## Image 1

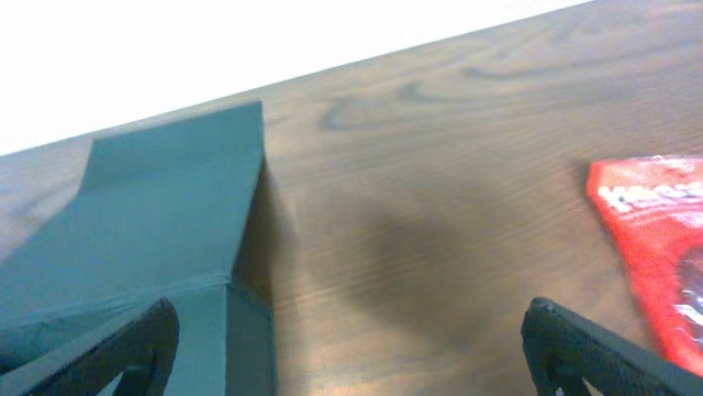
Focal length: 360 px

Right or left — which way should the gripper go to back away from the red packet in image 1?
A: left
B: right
A
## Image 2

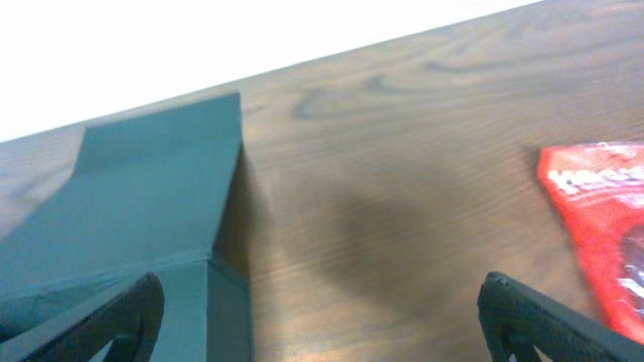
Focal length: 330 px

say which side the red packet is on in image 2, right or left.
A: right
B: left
A
